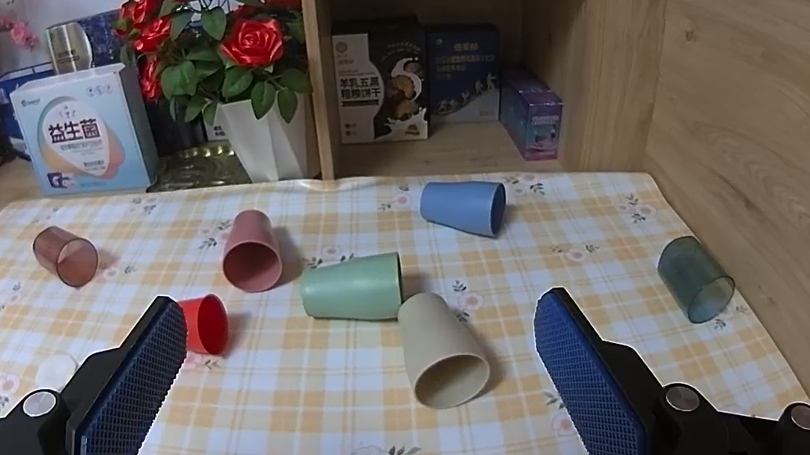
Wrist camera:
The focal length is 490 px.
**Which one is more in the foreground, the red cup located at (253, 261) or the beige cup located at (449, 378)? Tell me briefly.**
the beige cup

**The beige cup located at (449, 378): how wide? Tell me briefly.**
About 2.5 inches across.

